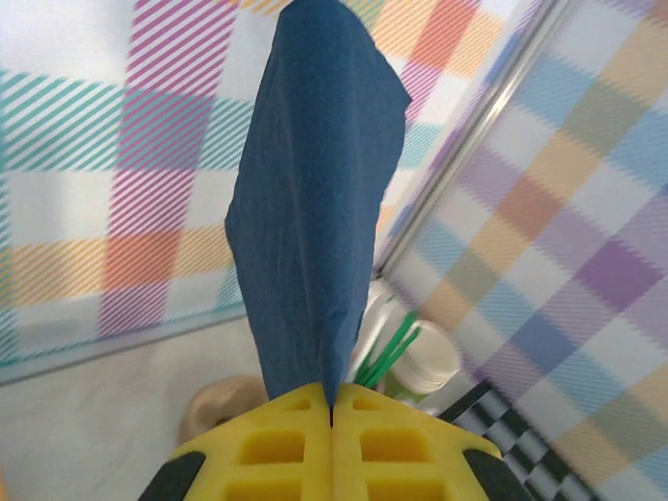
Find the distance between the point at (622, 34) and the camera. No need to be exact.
60 cm
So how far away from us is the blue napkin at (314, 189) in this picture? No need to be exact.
9 cm
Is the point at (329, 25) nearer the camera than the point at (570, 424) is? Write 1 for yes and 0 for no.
1
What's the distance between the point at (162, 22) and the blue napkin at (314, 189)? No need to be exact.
34 cm
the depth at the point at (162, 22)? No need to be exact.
34 cm
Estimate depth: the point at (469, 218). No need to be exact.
81 cm
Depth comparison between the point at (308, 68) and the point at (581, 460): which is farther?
the point at (581, 460)
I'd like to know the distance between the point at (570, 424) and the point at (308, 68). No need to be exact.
84 cm
